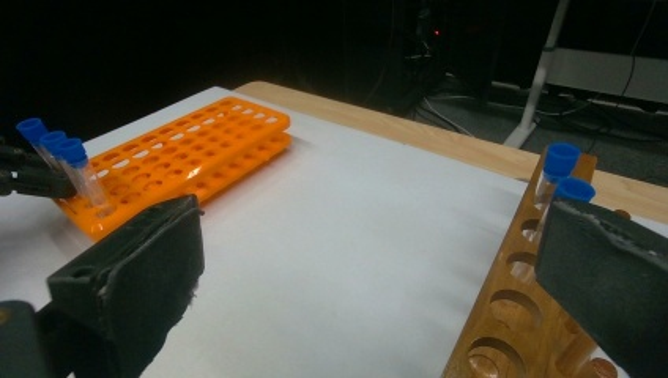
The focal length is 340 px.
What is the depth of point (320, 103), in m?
0.60
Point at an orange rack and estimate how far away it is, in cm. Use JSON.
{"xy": [188, 158], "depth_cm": 36.1}
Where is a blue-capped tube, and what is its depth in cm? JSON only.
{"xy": [79, 170], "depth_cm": 26.9}
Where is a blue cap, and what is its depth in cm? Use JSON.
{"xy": [30, 128], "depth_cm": 27.0}
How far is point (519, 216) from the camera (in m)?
0.21
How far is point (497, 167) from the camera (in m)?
0.42
